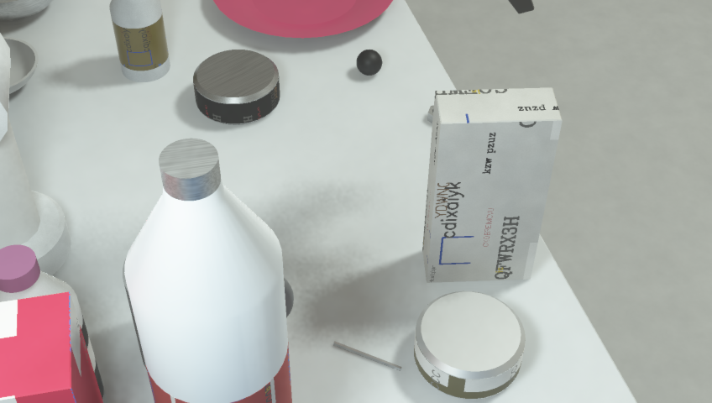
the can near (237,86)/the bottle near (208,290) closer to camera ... the bottle
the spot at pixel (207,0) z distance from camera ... 115 centimeters
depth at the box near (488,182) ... 78 centimeters
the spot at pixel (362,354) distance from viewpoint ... 80 centimeters
